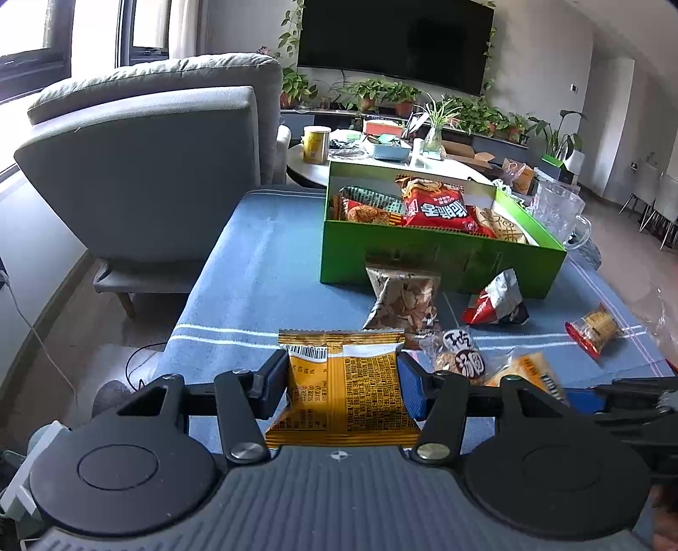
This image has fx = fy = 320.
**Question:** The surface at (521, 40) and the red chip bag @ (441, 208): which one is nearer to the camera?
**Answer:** red chip bag @ (441, 208)

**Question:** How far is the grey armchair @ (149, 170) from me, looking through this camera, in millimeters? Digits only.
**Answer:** 492

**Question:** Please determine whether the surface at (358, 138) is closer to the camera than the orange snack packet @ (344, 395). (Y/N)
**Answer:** N

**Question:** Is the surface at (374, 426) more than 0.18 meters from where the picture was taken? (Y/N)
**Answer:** N

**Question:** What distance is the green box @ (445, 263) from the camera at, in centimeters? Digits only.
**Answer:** 30.0

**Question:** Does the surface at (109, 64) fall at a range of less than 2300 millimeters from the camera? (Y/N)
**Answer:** Y

